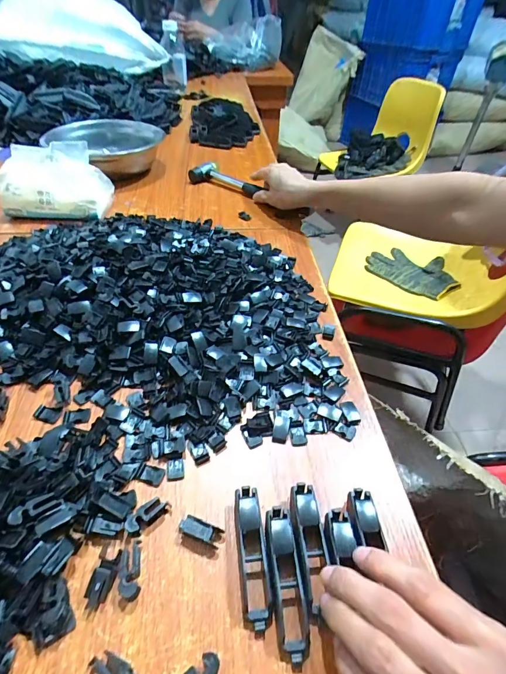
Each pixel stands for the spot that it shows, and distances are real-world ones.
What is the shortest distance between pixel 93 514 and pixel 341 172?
1.64m

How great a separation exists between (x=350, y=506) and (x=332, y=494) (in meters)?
0.02

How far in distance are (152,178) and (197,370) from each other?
0.50 metres

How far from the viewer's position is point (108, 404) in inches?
11.76

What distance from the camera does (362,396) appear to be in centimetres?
31.2

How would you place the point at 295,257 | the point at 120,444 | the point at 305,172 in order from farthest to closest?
the point at 305,172, the point at 295,257, the point at 120,444

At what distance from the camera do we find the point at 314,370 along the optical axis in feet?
1.06

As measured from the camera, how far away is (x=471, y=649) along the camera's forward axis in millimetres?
154

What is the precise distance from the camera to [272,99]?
1548 mm

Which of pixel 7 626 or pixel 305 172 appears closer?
pixel 7 626

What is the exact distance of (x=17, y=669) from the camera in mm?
187

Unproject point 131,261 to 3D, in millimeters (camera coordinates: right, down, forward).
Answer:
(-131, -81, 382)

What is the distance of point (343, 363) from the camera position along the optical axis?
0.34 metres

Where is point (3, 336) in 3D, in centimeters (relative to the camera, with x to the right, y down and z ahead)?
(-23.6, -0.1, 33.6)

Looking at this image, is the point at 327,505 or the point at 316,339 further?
the point at 316,339

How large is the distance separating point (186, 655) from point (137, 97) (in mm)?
1050

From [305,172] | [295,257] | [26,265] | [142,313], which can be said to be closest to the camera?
[142,313]

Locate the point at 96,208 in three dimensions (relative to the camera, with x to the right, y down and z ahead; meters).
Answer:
(-0.226, -0.186, 0.515)

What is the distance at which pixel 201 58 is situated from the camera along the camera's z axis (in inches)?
50.03

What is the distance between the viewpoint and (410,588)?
0.18 meters

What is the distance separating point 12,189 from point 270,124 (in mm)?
1522

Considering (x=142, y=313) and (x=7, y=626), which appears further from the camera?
(x=142, y=313)

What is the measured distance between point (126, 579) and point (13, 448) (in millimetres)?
134
